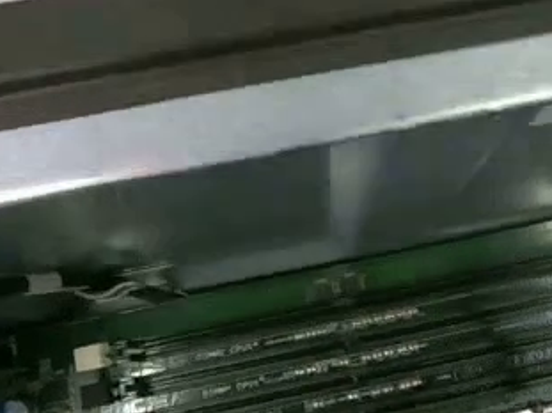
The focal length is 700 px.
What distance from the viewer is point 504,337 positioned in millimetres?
203

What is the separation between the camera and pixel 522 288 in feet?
0.674

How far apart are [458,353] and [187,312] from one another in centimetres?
8.2

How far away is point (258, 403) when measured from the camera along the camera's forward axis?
20.6cm

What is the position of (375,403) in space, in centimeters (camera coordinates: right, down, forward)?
(2.9, 5.8, 20.3)

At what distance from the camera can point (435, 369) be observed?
0.203 m

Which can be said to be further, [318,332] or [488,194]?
[318,332]

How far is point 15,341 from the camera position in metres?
0.217

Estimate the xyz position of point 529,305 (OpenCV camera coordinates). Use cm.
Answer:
(7.7, 3.0, 20.4)

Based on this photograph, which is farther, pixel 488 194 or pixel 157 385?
pixel 157 385

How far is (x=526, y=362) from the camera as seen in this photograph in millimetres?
201

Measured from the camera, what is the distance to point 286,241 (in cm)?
17.5

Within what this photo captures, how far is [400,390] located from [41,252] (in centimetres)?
11.0

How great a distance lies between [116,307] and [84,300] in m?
0.013

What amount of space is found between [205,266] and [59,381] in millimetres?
61

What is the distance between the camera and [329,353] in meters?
0.207

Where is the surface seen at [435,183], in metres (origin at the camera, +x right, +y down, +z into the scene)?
(0.033, -0.005, 0.143)

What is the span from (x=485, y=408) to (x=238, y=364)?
0.074 metres

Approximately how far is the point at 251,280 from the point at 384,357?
4.6cm

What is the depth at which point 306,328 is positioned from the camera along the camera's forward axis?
0.209 meters
